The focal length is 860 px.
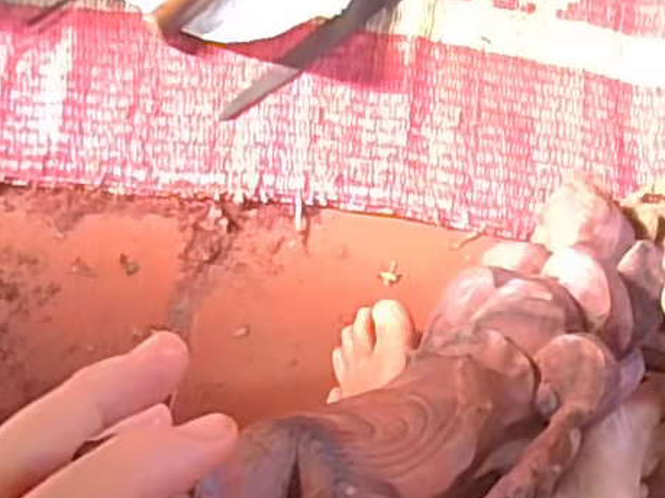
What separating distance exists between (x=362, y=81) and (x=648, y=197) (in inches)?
8.14

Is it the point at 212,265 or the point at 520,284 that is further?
the point at 212,265

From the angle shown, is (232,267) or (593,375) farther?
(232,267)

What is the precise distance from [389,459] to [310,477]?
0.044 metres

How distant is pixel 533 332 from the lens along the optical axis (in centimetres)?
44.7

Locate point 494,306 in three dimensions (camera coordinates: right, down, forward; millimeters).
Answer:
(87, 31, 453)

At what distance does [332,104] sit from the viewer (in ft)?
1.960

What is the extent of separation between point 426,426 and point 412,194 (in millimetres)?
260

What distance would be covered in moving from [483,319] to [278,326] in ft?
0.544

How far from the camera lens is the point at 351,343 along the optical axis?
55.0 cm

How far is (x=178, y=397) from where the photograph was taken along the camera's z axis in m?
0.559

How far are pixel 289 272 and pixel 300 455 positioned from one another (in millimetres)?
303

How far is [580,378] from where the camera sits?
43.6 cm

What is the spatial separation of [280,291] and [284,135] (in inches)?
4.19

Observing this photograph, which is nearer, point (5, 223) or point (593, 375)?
point (593, 375)

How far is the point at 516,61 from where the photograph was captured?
60.8 cm

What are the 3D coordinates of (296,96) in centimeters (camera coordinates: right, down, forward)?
(-2.4, -10.3, 60.0)

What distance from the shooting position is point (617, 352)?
465mm

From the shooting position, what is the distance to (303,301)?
575mm

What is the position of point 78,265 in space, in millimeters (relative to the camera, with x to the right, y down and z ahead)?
(-165, 12, 577)

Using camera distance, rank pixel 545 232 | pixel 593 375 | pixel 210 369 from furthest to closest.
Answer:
pixel 210 369, pixel 545 232, pixel 593 375

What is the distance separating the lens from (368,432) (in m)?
0.319

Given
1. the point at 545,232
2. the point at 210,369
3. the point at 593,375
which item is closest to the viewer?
the point at 593,375
